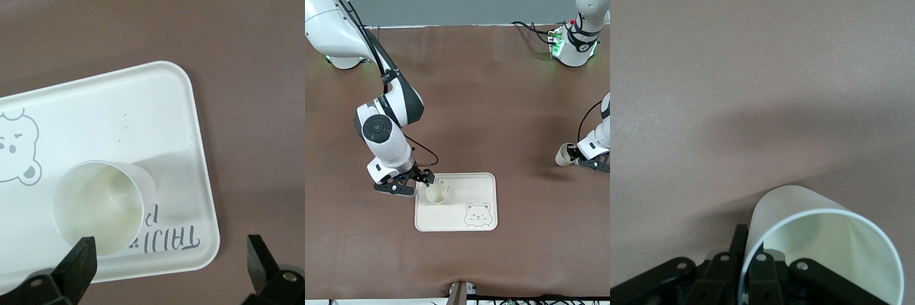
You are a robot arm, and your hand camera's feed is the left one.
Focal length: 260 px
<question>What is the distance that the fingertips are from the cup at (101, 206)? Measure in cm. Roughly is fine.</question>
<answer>15 cm</answer>
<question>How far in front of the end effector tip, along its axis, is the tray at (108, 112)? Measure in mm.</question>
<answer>132 mm</answer>
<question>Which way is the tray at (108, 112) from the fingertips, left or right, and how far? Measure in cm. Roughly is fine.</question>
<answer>left: 8 cm</answer>
